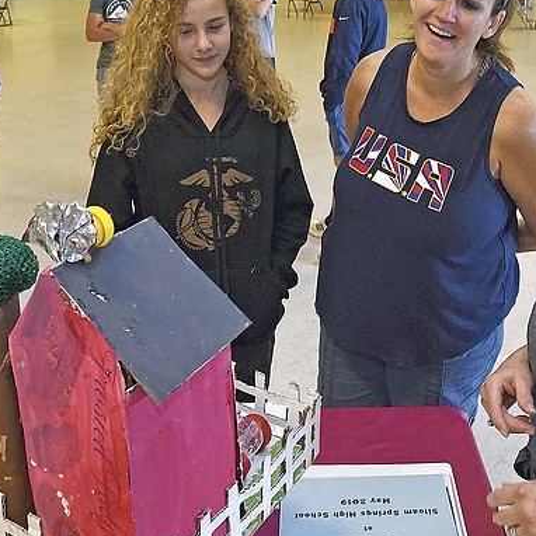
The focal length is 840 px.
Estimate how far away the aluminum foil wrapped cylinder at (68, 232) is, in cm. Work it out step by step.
Edges: (23, 233), (114, 233)
Actual size ≈ 7.6 cm
Size in the image = 114 - 23 = 91 px
Distance = focal length * actual size / size in the image = 840 * 7.6 / 91 = 70.2 cm
